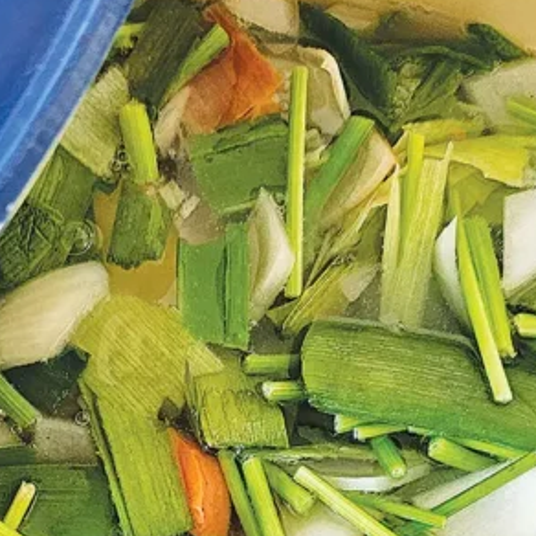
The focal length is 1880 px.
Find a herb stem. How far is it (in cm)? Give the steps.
Position in the image: (296, 175)
Edges: (292, 300), (298, 65)
Size in the image = √((298 − 292)² + (300 − 65)²) = 235 px
Real size ≈ 5.0 cm
Distance = focal length × real size / size in the image = 1880 × 5.0 / 235 = 40.0 cm
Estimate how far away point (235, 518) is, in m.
0.406
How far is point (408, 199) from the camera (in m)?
0.409
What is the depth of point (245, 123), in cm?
40.7
